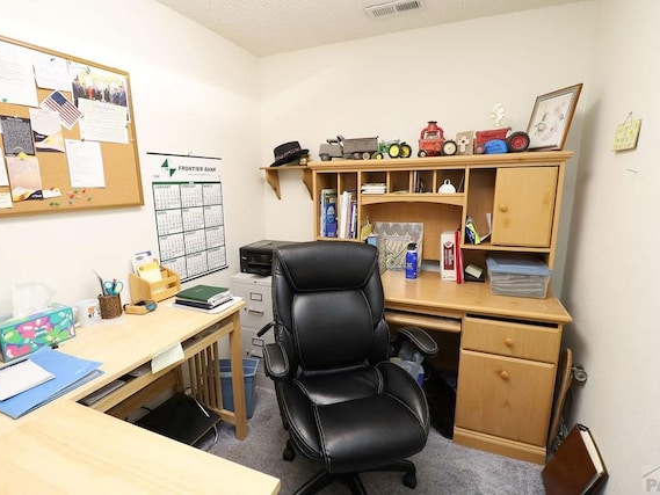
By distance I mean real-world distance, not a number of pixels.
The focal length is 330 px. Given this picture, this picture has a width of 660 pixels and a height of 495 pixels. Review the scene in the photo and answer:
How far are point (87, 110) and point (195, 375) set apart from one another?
153cm

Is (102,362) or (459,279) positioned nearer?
(102,362)

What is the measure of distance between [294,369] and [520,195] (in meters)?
1.48

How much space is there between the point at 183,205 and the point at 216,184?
320mm

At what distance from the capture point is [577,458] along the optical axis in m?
1.42

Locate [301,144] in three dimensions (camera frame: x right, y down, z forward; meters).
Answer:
(-0.24, -0.83, 2.65)

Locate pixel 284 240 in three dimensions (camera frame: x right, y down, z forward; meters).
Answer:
(-0.39, -0.06, 2.83)

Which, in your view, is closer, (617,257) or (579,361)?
(617,257)

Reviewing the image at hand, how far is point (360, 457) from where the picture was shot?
3.77 feet

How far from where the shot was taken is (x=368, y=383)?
5.10 feet

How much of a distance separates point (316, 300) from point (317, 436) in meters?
0.60

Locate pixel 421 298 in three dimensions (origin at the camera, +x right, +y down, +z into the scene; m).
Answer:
(0.49, 0.28, 1.82)

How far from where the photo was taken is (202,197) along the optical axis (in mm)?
2165

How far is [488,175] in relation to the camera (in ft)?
7.01

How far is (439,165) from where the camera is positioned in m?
1.98

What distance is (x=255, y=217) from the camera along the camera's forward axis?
274 cm

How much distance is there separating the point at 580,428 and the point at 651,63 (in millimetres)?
1489

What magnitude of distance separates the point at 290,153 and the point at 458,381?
1.83 metres

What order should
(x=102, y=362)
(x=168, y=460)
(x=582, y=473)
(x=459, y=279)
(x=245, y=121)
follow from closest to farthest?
1. (x=168, y=460)
2. (x=102, y=362)
3. (x=582, y=473)
4. (x=459, y=279)
5. (x=245, y=121)

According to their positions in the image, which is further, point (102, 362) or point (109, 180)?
point (109, 180)

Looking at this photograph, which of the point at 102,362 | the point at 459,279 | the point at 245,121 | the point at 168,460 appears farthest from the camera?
the point at 245,121

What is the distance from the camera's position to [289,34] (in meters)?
2.24

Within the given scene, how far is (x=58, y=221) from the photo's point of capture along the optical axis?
1424mm
